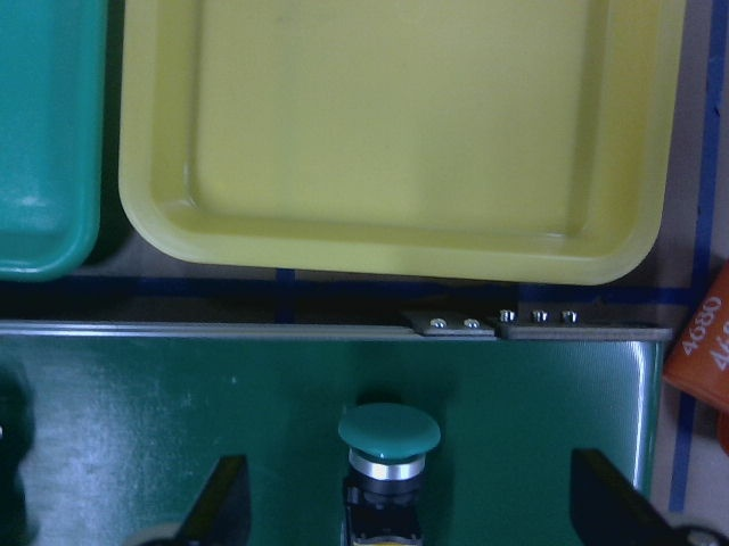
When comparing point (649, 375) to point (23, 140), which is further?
point (23, 140)

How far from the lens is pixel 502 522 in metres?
0.232

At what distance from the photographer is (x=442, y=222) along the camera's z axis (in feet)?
0.931

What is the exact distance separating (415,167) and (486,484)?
158 millimetres

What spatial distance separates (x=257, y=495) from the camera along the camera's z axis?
8.72 inches

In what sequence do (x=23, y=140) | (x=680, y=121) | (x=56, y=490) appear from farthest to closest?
(x=680, y=121), (x=23, y=140), (x=56, y=490)

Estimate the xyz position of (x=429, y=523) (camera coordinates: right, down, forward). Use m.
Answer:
(0.027, 0.109, 0.229)

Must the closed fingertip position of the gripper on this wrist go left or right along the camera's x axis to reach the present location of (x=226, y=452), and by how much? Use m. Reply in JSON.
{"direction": "left", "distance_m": 0.070}

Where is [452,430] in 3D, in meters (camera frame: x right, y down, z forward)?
(0.037, 0.067, 0.226)

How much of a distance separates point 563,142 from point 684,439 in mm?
191

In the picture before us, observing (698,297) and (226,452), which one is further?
(698,297)

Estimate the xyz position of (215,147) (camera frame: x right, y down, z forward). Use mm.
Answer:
(-76, -64, 268)

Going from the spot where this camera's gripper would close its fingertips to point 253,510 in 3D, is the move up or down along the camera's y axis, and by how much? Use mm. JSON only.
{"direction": "down", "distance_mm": 42}

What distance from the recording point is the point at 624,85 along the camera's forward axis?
0.275 m

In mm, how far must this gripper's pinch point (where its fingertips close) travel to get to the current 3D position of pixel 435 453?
71

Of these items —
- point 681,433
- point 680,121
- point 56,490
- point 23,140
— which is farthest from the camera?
point 681,433

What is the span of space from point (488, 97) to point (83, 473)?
25.8 centimetres

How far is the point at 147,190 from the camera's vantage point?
24.1cm

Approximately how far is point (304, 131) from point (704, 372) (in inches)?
9.45

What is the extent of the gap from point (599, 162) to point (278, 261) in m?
0.179

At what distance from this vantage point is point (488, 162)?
0.929 ft

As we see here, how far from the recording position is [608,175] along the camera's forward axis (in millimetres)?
281

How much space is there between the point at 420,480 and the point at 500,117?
0.187 metres

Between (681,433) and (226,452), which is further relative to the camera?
(681,433)

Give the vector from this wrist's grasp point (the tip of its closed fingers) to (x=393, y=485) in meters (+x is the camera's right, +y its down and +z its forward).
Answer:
(-0.001, 0.025, 0.045)

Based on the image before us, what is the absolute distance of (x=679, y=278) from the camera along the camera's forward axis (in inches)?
11.91

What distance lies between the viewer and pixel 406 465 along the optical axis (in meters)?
0.206
